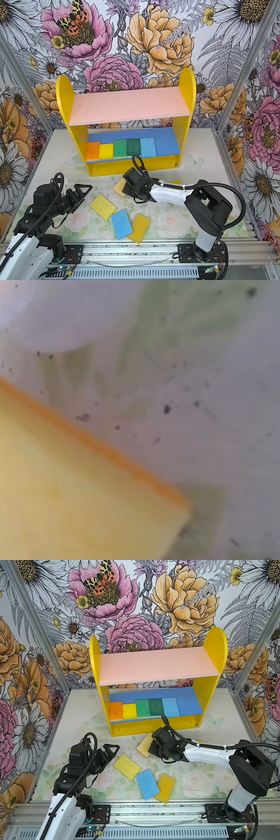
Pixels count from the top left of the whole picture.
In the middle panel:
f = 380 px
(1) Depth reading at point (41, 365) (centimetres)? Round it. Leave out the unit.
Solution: 13
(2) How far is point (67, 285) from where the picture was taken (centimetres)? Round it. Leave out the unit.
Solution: 13
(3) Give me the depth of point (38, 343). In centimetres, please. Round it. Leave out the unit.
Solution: 13
